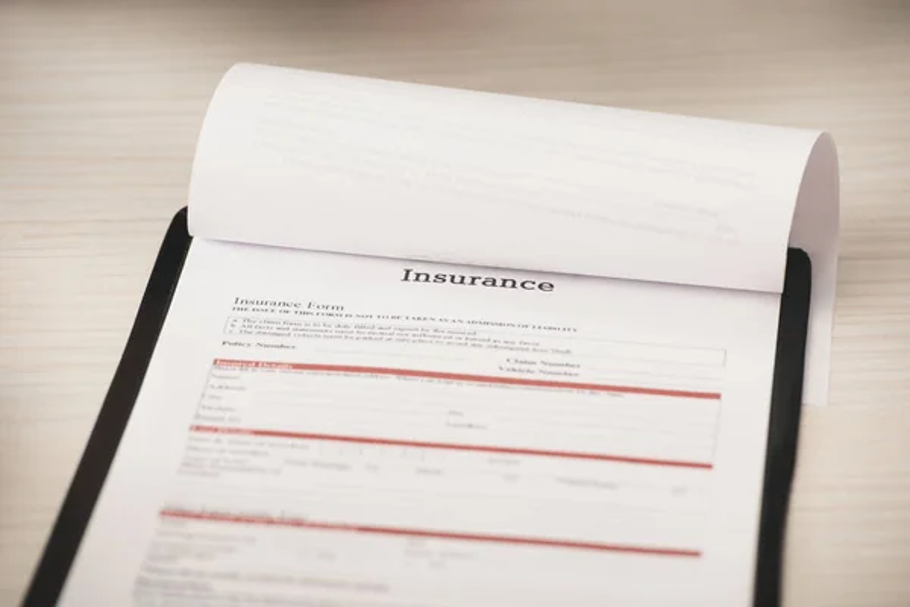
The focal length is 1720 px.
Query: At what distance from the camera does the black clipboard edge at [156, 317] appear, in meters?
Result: around 0.581 m
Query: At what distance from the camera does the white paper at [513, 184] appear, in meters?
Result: around 0.581 m
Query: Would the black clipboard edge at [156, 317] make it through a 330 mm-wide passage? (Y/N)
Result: Y
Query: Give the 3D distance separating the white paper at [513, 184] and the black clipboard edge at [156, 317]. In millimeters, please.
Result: around 128 mm
